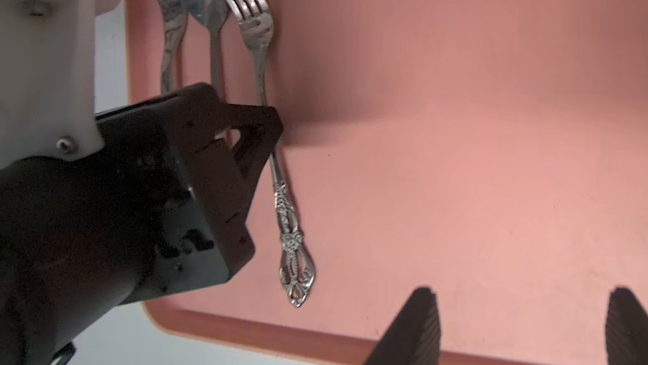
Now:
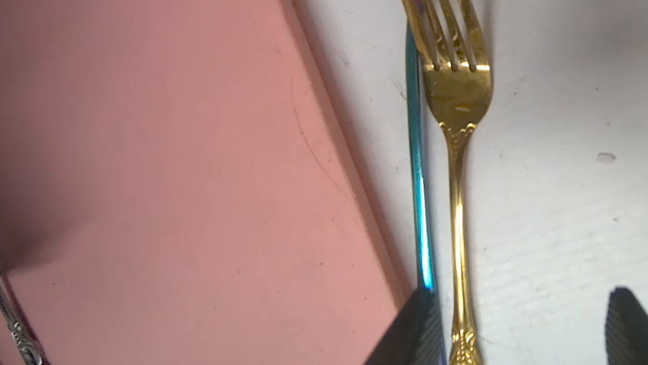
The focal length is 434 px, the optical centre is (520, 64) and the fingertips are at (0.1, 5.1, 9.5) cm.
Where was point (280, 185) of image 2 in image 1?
[638, 140]
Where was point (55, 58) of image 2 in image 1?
out of view
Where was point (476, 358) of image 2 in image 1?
out of view
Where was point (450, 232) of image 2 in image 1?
out of view
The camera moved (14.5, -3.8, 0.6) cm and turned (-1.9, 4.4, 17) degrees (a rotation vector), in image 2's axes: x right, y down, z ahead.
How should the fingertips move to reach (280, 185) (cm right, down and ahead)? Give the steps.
Match in image 1: (638, 140)
Lens distortion: small
With the camera's turn undone = (638, 140) rotated by (1.9, -4.4, -17) degrees = (617, 92)
Parallax in x = 617 − 280 = 337 px
Pixels from centre = 617 − 520 = 97 px
Depth = (focal length × move right − pixels from centre × move ahead) / parallax = (434 × 14.5 − 97 × 0.6) / 337 = (6293 − 58.2) / 337 = 6234.8 / 337 = 18.5 cm
Right of the camera ≈ -10.3 cm
Down from the camera ≈ 4.8 cm
From the fingertips = (right, down, depth) − fingertips = (-10.3, 4.8, 18.5) − (0.1, 5.1, 9.5) = (-10.4, -0.3, 9.0) cm
If I closed now, would that point be between the fingertips? no
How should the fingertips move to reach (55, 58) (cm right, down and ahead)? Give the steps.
Match in image 1: out of view, so can't triangulate
Estimated depth ≈ 21.5 cm
Right of the camera = (x − centre x) × depth / focal length = (55 − 520) × 21.5 / 434 = -23.0 cm
Down from the camera = (y − centre y) × depth / focal length = (58 − 64) × 21.5 / 434 = -0.3 cm
From the fingertips = (right, down, depth) − fingertips = (-23.0, -0.3, 21.5) − (0.1, 5.1, 9.5) = (-23.1, -5.4, 12.0) cm
If I closed now, would that point be between the fingertips? no
